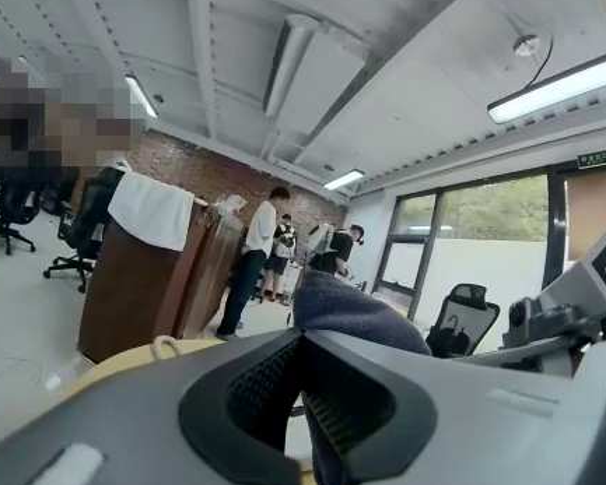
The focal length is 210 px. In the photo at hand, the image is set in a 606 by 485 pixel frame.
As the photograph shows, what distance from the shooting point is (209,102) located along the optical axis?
106.87 inches

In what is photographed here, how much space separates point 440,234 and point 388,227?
105.3 centimetres

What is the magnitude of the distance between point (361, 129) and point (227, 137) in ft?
9.147

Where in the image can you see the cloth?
(361,306)

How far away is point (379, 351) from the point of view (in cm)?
8.4

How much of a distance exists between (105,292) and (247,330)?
5.273 ft

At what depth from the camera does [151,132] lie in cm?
344.2

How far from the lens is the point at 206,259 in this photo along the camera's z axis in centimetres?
104.7

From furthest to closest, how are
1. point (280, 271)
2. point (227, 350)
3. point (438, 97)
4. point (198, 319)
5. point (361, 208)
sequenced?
point (361, 208) > point (280, 271) > point (438, 97) > point (198, 319) > point (227, 350)

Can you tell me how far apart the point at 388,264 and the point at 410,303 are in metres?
0.916

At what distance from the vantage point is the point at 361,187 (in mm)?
4308

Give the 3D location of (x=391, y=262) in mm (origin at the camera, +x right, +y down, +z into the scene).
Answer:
(1522, 348, 3497)

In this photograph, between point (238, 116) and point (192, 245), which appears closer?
point (192, 245)

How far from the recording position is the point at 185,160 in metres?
3.708

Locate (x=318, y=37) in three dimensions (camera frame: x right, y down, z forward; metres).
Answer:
(0.130, -1.563, 1.190)

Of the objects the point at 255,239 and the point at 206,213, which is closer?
the point at 206,213

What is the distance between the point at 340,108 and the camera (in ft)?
7.060

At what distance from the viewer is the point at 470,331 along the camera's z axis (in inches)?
46.60
